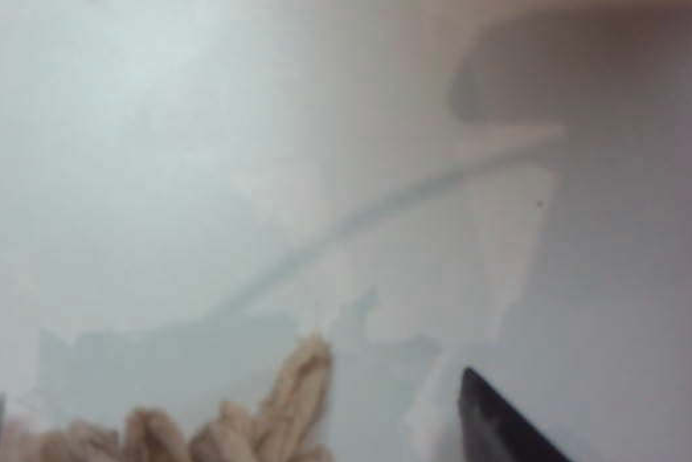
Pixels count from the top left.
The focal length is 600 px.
[request] How far is the crumpled tan wad at <234, 428> from my fingertips?
[reply] 0.029 metres.
